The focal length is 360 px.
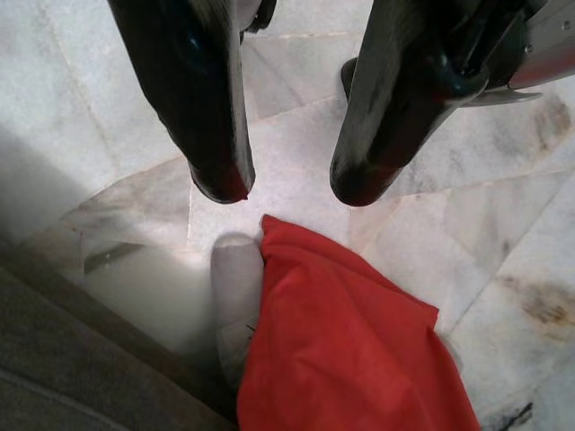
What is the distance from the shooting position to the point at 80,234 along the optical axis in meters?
0.580

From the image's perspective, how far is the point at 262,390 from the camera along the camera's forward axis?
352mm

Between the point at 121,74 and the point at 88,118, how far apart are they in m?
0.090

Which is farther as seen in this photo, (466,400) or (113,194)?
(113,194)

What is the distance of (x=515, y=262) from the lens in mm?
771

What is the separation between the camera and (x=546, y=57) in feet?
1.002

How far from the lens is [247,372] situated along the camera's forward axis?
1.323ft

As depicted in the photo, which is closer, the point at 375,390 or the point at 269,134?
the point at 375,390

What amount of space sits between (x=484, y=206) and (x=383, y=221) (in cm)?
23.4

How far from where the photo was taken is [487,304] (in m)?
0.762

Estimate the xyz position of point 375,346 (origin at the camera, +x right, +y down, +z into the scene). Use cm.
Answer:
(9.4, 15.0, 40.1)

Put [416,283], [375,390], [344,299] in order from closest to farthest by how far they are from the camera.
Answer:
[375,390] < [344,299] < [416,283]

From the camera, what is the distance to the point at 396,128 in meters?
0.065

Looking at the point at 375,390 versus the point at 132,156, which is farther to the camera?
the point at 132,156

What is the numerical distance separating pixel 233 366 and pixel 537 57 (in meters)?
0.527

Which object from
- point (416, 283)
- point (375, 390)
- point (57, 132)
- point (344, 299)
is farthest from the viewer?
point (416, 283)

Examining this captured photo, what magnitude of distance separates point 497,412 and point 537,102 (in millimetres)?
686

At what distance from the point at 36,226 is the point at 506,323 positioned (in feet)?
3.060

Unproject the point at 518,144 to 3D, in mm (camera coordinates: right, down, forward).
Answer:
(480, -146, 749)

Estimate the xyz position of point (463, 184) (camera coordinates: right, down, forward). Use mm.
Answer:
(350, -59, 725)

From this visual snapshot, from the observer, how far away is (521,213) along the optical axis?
76.4 cm

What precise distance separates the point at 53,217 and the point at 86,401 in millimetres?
394

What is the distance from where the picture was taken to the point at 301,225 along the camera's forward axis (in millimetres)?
651
